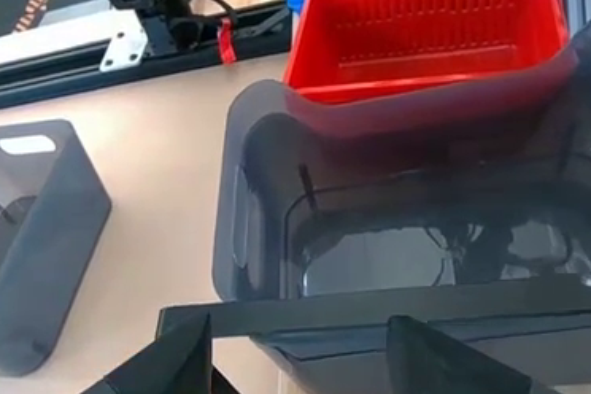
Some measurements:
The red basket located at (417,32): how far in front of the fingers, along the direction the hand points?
30.3 cm

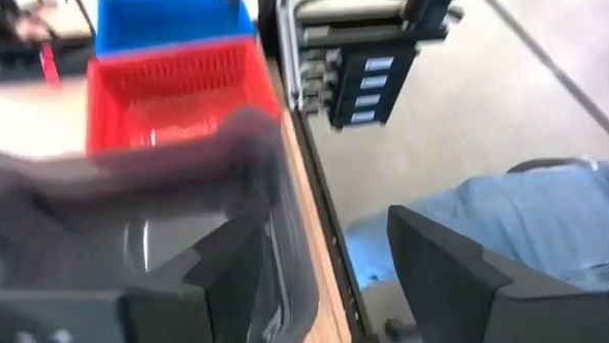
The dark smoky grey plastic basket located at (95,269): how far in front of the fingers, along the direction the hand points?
12.5 cm

